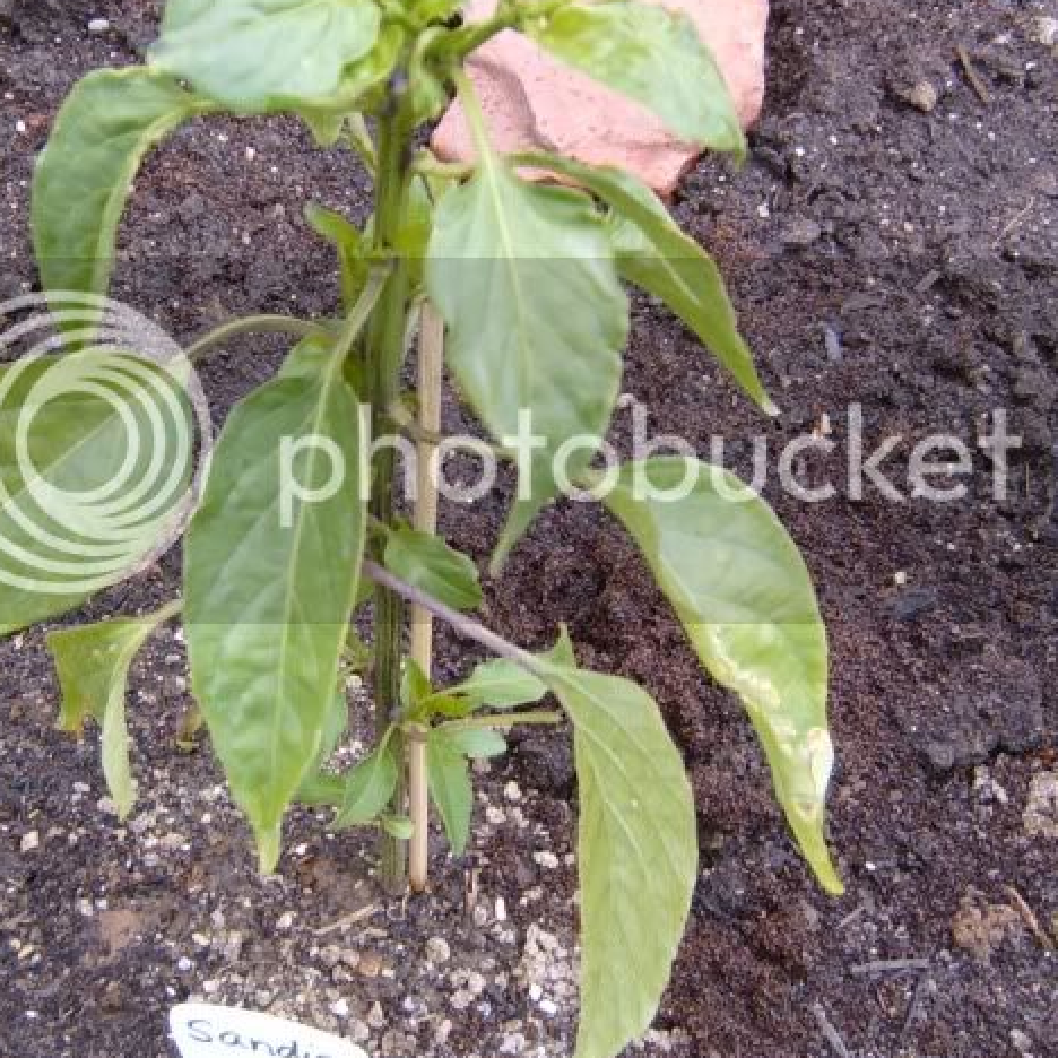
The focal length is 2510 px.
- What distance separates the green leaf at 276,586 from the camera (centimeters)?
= 56
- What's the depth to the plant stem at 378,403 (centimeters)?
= 61
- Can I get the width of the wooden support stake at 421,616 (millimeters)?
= 5
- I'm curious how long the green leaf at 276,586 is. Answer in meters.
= 0.11
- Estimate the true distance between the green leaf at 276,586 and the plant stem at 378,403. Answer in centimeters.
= 7
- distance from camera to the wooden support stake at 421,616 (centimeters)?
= 68
